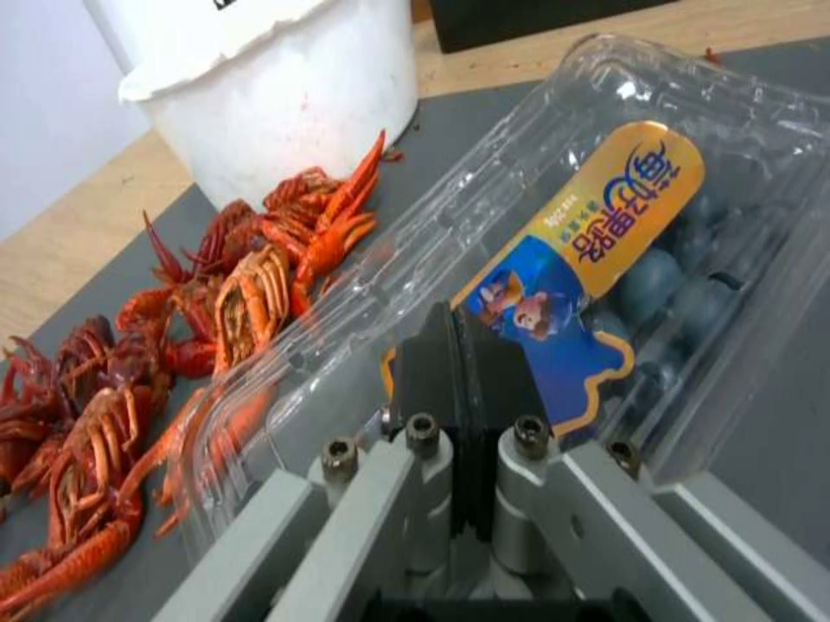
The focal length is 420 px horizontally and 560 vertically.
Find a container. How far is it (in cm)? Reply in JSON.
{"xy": [277, 89], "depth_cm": 24.8}
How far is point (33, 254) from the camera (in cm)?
47.9
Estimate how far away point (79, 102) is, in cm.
92.5
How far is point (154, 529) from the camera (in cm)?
17.2
